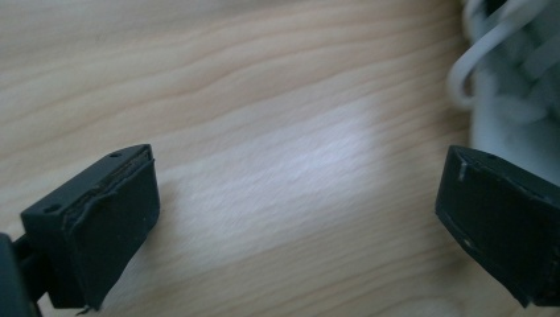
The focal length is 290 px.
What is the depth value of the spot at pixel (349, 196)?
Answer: ~111 millimeters
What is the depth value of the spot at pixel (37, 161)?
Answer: ~105 millimeters
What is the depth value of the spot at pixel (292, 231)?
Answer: ~104 millimeters
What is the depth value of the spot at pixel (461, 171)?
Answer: ~79 millimeters
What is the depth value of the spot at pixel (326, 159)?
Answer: ~116 millimeters
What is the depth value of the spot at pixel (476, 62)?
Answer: ~119 millimeters
